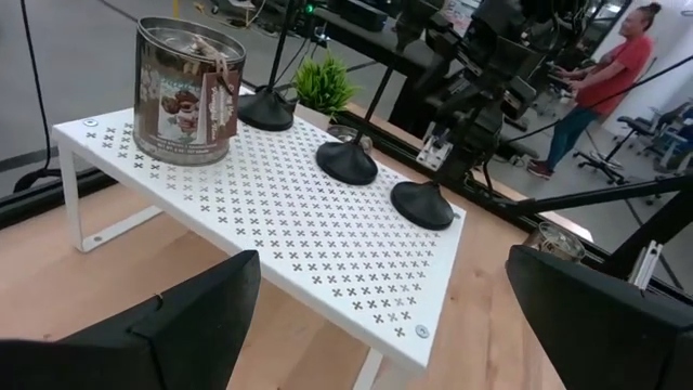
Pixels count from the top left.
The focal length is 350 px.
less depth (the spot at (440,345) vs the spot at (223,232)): the spot at (223,232)
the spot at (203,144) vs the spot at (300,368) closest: the spot at (203,144)
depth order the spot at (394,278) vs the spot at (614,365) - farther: the spot at (394,278)
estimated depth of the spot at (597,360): 7 cm
